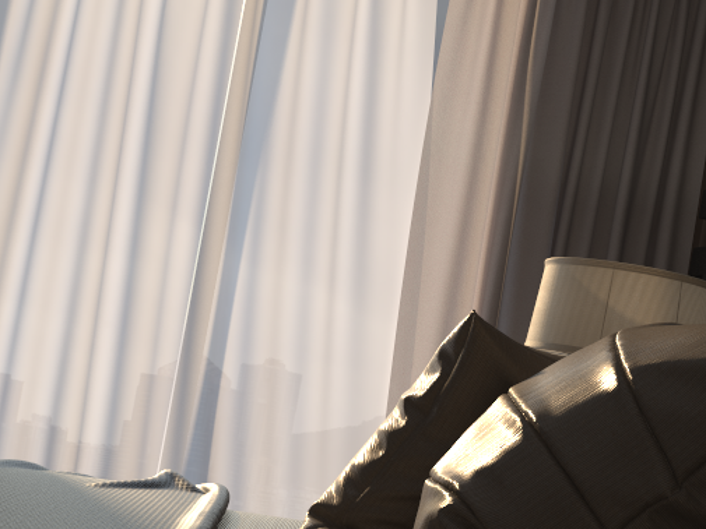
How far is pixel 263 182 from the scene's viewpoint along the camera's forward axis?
3974 millimetres

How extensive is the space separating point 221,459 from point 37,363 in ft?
2.09

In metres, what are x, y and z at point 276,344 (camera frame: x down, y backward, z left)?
(0.26, -3.96, 0.24)

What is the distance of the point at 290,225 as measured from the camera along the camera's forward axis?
4001 mm

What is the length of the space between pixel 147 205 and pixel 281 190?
420mm

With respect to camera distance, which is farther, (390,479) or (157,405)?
(157,405)

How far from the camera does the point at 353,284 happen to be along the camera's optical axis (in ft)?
13.3

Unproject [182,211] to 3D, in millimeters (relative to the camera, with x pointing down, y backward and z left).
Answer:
(-164, -3965, 532)

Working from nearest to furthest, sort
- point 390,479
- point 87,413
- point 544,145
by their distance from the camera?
point 390,479
point 87,413
point 544,145

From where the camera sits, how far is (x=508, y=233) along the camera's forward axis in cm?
401

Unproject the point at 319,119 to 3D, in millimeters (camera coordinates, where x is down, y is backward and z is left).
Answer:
(-464, -4023, 103)

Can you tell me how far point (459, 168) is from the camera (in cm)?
409

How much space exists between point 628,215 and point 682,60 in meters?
0.61

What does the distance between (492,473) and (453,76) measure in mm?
2894

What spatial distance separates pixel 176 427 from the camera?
12.8 feet

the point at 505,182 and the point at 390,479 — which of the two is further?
the point at 505,182

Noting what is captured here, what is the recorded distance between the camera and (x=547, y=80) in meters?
4.17

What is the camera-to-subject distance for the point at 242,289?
3.98 meters

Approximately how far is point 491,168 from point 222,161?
0.87m

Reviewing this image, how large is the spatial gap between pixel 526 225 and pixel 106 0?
4.91 feet

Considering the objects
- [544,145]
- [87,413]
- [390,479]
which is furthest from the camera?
[544,145]

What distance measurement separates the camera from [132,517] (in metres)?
1.66

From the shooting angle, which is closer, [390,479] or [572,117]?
[390,479]
